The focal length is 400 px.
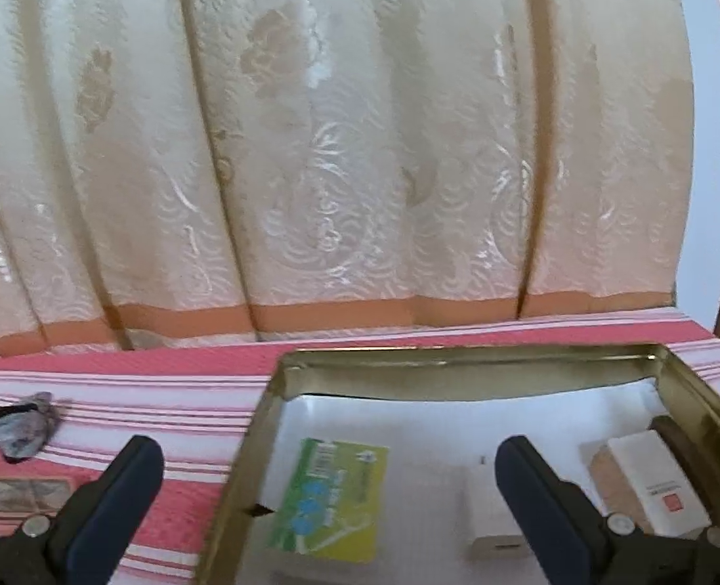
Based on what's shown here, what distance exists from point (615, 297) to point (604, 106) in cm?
22.4

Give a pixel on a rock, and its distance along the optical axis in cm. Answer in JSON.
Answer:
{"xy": [21, 430], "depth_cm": 20.2}

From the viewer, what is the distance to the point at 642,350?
24.8 cm

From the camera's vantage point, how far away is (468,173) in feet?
1.131

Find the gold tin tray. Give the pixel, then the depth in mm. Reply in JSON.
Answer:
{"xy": [235, 507], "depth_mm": 151}

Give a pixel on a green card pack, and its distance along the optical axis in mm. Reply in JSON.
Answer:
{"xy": [336, 500], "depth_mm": 160}

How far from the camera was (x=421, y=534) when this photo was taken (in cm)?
16.9

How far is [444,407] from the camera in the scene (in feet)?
0.861

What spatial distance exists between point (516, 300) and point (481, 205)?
0.365ft

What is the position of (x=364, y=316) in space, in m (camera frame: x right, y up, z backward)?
(0.004, -0.023, -0.387)

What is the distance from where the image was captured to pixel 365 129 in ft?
1.020

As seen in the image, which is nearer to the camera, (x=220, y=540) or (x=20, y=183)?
(x=220, y=540)

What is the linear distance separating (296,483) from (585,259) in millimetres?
368

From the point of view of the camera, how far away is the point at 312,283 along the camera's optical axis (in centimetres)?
36.9

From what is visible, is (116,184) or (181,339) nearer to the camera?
(116,184)

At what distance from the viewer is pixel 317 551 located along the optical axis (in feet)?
0.441

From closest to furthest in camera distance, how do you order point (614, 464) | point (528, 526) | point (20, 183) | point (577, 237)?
point (528, 526), point (614, 464), point (20, 183), point (577, 237)

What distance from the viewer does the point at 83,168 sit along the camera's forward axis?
323 mm

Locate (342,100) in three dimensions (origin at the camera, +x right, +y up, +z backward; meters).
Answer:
(-0.011, 0.156, -0.300)

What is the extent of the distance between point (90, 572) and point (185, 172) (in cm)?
31.0
